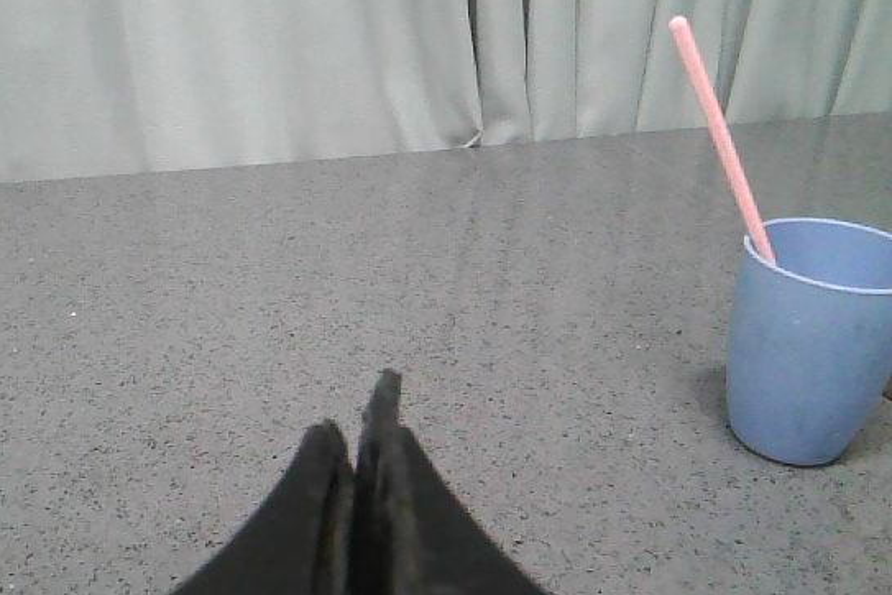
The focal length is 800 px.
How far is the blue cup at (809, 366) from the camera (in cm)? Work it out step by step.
Actual size ≈ 12.0 cm
Edges: (809, 219), (809, 464)
Size in pixels = 464 − 219 = 245 px
Depth = focal length × actual size ÷ size in pixels = 800 × 12.0 ÷ 245 = 39.2 cm
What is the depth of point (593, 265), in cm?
60.1
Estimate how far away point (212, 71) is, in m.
0.773
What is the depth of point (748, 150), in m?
0.826
